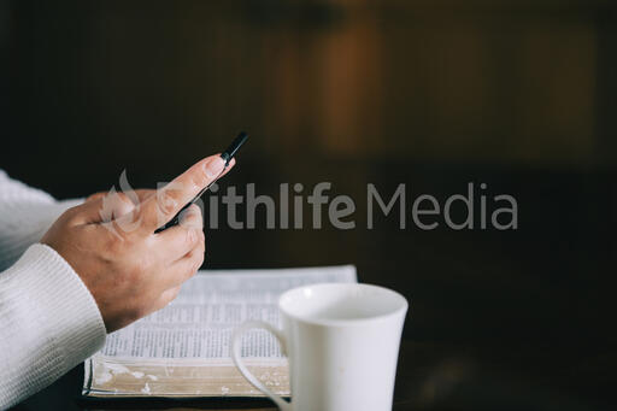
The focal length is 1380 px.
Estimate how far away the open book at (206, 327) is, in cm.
115.1
